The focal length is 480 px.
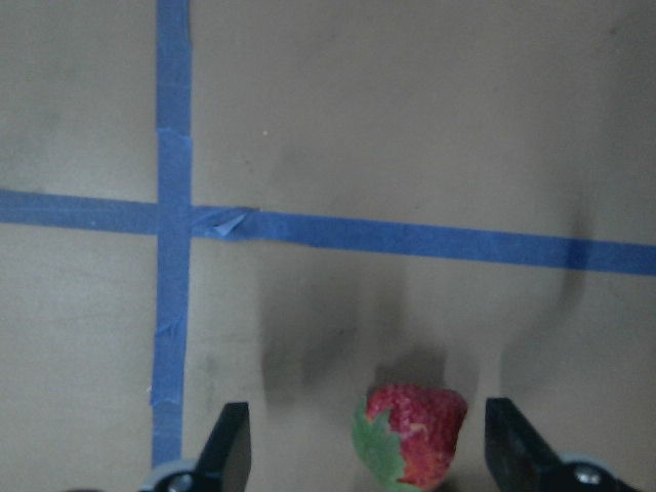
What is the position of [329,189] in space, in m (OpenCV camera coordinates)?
(0.000, -0.018, 0.144)

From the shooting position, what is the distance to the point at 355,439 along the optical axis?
0.502 feet

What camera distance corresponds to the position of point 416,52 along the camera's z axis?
136 millimetres

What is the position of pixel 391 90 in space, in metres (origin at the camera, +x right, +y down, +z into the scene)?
(0.018, -0.046, 0.138)

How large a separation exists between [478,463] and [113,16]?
18.4 centimetres

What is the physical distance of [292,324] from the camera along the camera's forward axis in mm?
154

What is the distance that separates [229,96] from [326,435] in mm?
115

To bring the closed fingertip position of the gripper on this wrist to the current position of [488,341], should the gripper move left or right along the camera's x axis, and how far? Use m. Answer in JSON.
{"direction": "right", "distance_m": 0.040}

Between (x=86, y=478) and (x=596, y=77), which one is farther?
(x=86, y=478)

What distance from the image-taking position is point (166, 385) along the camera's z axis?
158 mm

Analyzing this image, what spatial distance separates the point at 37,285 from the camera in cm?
14.9

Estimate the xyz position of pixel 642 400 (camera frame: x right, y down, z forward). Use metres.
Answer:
(0.108, 0.053, 0.163)

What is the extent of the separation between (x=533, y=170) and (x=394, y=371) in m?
0.078

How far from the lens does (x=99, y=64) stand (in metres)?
0.134

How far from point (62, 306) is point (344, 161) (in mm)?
100

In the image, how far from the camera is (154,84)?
0.136 meters

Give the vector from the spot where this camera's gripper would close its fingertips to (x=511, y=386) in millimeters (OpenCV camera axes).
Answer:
(50, -11, 1)

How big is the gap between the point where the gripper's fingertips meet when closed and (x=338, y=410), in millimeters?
9

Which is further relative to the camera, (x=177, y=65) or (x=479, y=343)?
(x=479, y=343)

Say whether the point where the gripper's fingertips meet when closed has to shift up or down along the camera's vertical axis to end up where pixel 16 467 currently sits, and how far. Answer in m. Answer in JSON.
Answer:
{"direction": "down", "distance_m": 0.019}

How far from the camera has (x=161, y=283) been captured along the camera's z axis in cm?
15.0

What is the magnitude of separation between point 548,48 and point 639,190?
52 millimetres

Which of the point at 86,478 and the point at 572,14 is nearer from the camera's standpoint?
the point at 572,14

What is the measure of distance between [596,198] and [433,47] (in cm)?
6.8

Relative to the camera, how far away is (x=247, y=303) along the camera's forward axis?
0.152 m
